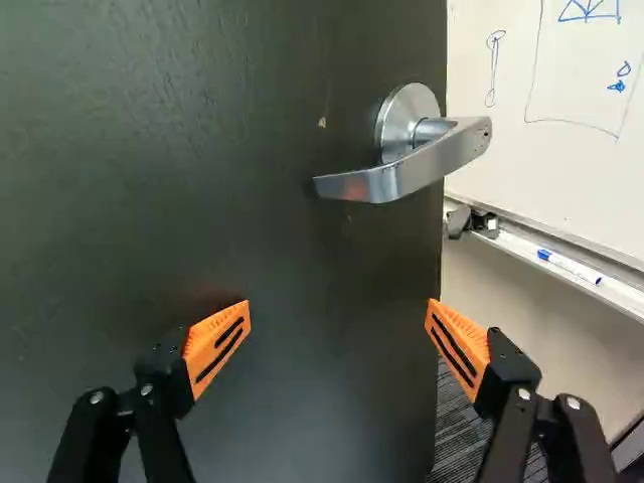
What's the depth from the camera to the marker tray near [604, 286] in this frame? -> approximately 42 cm
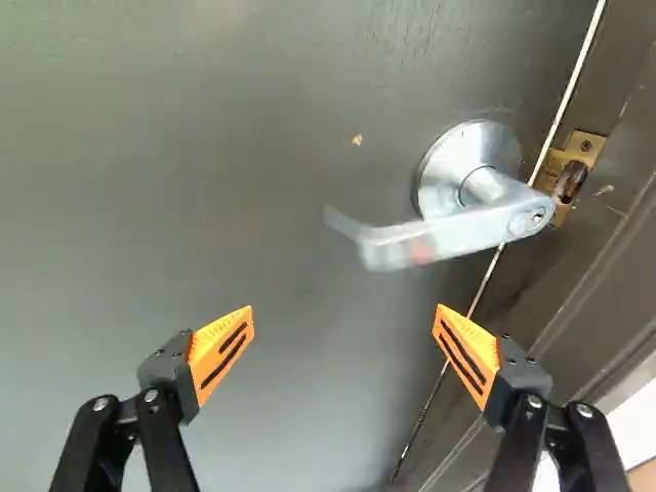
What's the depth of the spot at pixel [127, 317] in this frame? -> approximately 17 cm
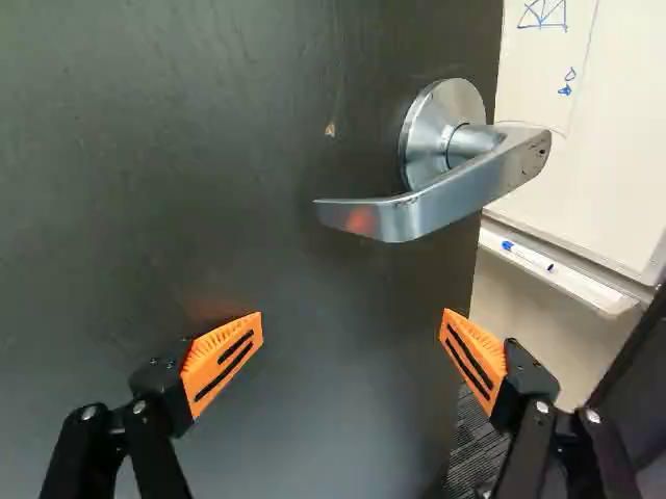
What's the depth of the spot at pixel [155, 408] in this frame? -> approximately 10 cm
